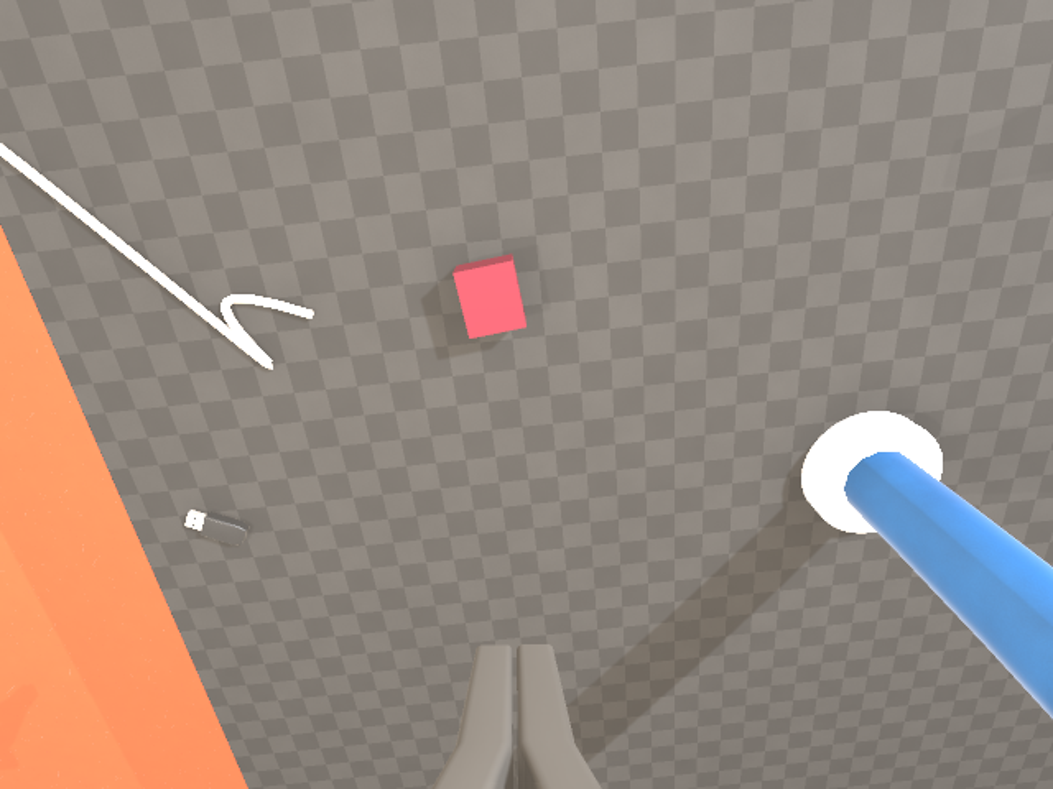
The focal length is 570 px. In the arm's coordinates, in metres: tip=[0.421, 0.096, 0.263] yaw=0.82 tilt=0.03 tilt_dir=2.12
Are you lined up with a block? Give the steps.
Block: pixel (489, 296)
Spot straight below the gripper: (507, 310)
Error right in the image ≈ -0.010 m
Error up in the image ≈ 0.008 m
Image right, in the arm's axes = (cos(yaw), sin(yaw)) = (cos(0.82), sin(0.82)) = (0.682, 0.731)
Image up, in the arm's axes = (-sin(yaw), cos(yaw)) = (-0.731, 0.682)
Move = error right × image right + error up × image up = -0.010 × (0.682, 0.731) + 0.008 × (-0.731, 0.682) = (-0.013, -0.002) m
Target = tip + move = (0.421, 0.096) + (-0.013, -0.002) = (0.408, 0.094) m
Length of the move = √((-0.013)² + (-0.002)²) = 0.013 m
Lined up (within 0.02 m)? 0.013 < 0.02, so yes
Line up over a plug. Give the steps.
Plug: pixel (218, 526)
Spot straight below the gripper: (507, 310)
Error right in the image ≈ -0.207 m
Error up in the image ≈ -0.159 m
Image right, in the arm's axes = (cos(yaw), sin(yaw)) = (cos(0.82), sin(0.82)) = (0.682, 0.731)
Image up, in the arm's axes = (-sin(yaw), cos(yaw)) = (-0.731, 0.682)
Move = error right × image right + error up × image up = -0.207 × (0.682, 0.731) + (-0.159) × (-0.731, 0.682) = (-0.025, -0.260) m
Target = tip + move = (0.421, 0.096) + (-0.025, -0.260) = (0.396, -0.164) m
Length of the move = √((-0.025)² + (-0.260)²) = 0.261 m
Lined up before the move (within 0.02 m)? 0.261 ≥ 0.02, so no
